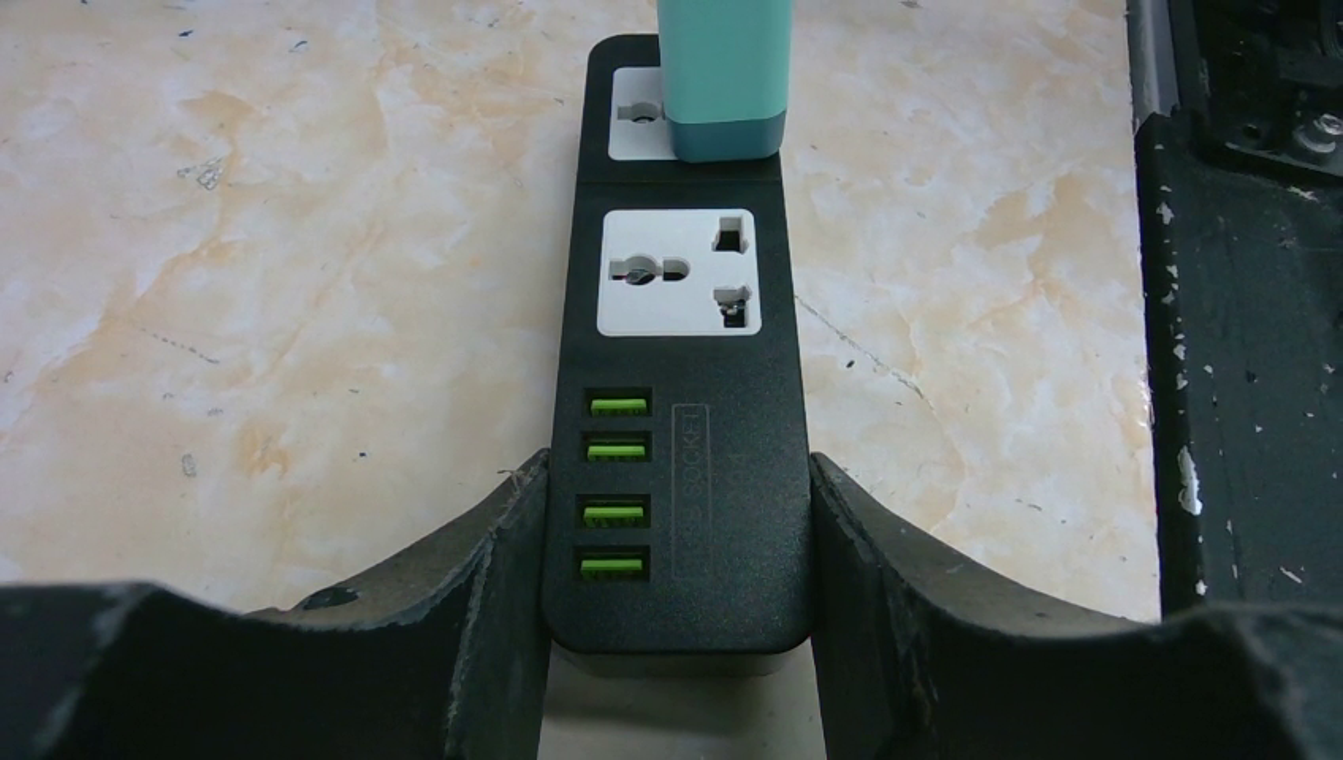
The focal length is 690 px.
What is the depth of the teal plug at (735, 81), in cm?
14.6
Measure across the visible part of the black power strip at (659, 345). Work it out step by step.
Actual span ≈ 4.7 cm
Edge pixels: (561, 345), (797, 345)
Apparent span = 797 − 561 = 236 px
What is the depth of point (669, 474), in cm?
12.5
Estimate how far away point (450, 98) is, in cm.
21.0
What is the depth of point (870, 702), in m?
0.092
